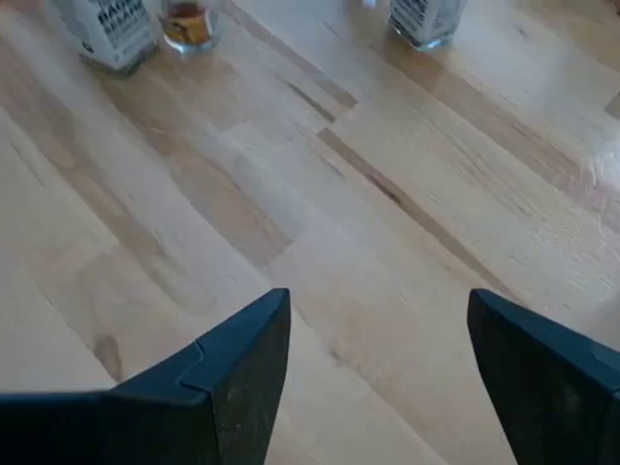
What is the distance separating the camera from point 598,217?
252 millimetres

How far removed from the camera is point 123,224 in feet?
0.82

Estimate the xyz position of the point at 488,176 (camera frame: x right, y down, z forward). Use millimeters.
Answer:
(117, -37, 264)

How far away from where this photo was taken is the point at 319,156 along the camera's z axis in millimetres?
270

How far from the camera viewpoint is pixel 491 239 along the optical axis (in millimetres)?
245

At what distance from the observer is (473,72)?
30.4 centimetres

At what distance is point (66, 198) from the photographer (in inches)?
10.10

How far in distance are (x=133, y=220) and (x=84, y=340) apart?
7.0 cm

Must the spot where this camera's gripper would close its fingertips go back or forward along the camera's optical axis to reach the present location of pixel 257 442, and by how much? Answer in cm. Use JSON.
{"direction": "back", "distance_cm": 2.8}

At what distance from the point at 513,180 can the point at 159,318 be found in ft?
0.75

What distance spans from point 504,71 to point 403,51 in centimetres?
7.8

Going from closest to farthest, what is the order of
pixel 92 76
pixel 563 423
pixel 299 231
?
1. pixel 563 423
2. pixel 299 231
3. pixel 92 76

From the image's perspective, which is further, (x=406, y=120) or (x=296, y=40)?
(x=296, y=40)

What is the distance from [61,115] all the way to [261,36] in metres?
0.15

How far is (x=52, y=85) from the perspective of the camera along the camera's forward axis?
0.29 meters

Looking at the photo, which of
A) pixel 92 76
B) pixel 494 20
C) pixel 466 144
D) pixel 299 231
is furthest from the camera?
pixel 494 20

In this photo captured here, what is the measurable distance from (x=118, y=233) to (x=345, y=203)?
5.21 inches

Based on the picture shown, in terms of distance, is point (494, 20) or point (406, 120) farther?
point (494, 20)

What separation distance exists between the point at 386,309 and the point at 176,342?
0.11m

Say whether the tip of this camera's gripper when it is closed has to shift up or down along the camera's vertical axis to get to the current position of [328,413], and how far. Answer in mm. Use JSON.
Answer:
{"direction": "down", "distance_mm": 70}

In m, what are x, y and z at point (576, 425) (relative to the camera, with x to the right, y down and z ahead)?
(0.042, 0.030, 0.062)

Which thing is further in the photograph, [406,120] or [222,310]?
[406,120]

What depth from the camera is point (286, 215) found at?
252 mm

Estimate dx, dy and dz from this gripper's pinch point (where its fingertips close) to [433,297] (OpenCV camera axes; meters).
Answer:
(0.050, 0.018, 0.121)

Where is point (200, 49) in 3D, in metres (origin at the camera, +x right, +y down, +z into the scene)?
(-0.078, -0.132, 0.307)

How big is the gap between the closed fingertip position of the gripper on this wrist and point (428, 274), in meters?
0.14

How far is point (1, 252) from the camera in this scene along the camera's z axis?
24.2 cm
